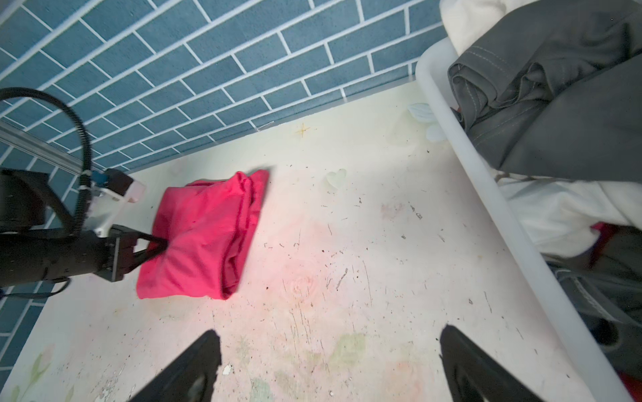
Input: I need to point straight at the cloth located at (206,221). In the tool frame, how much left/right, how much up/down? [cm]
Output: The gripper should go 20.1 cm to the left and 10.3 cm down.
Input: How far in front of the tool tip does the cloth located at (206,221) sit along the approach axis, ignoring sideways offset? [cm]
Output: I'd say 27.4 cm.
